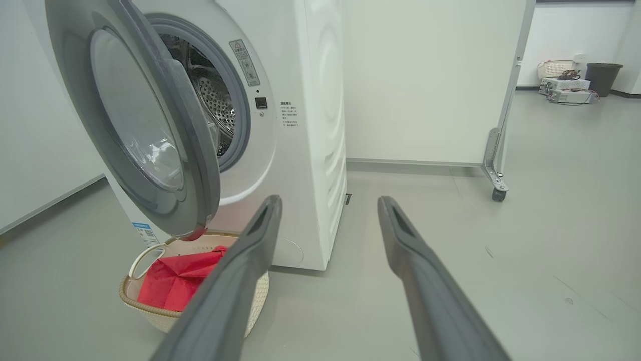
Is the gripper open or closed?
The gripper is open.
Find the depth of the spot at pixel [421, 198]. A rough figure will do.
98 cm
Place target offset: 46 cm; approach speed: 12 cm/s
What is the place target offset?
The place target offset is 46 cm.
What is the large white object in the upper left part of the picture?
A washing machine
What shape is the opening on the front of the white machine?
Round
